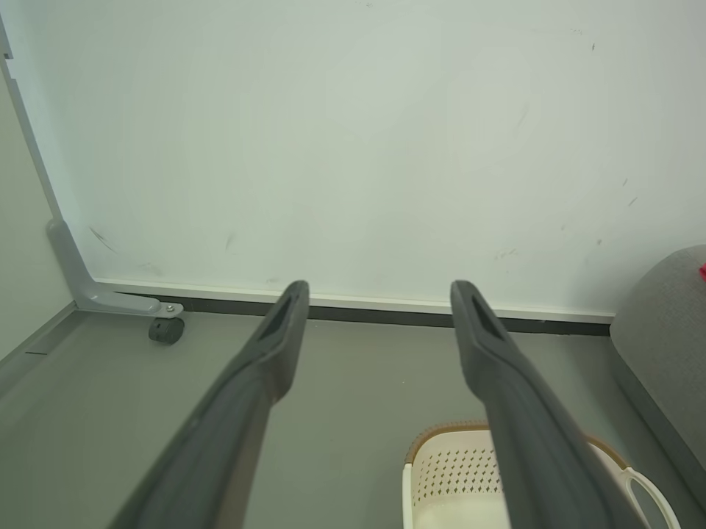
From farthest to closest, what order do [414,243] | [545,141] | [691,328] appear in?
[414,243], [545,141], [691,328]

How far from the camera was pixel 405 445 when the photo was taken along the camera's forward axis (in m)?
0.582

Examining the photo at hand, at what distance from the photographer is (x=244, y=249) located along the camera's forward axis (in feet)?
2.463

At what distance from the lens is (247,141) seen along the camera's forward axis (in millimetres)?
644

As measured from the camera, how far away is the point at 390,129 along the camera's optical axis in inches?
24.53

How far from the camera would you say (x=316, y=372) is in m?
0.703

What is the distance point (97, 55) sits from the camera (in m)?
0.588

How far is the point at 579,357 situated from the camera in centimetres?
76.2

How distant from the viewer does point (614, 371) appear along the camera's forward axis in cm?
67.4

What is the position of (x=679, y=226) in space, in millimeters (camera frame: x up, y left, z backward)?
(80, -675, -679)

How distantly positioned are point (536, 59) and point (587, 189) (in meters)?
0.258

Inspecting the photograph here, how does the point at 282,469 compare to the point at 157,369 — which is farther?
the point at 157,369

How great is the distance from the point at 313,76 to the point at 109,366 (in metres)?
0.640

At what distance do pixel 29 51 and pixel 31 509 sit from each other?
0.687m

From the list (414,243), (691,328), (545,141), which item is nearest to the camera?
(691,328)

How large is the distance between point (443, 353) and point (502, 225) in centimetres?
29.7

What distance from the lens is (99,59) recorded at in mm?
591

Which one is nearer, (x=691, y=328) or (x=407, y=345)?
(x=691, y=328)

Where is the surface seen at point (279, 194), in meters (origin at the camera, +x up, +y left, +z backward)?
(0.132, 0.135, -0.690)

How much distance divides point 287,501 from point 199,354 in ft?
1.132

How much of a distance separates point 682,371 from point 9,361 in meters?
1.095

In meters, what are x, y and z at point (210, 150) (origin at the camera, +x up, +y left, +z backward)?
(0.202, 0.249, -0.655)
